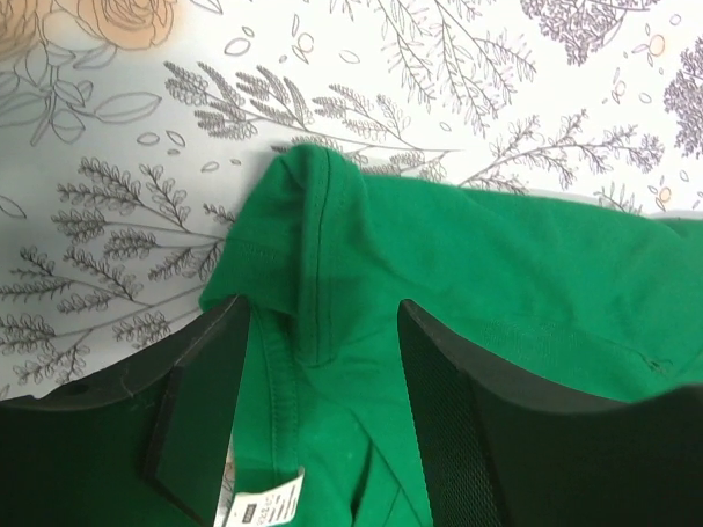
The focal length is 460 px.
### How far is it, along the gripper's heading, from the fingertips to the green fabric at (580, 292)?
3.5 cm

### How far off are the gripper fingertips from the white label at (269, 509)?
9.2 cm

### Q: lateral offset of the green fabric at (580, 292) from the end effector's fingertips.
right 11.7 cm

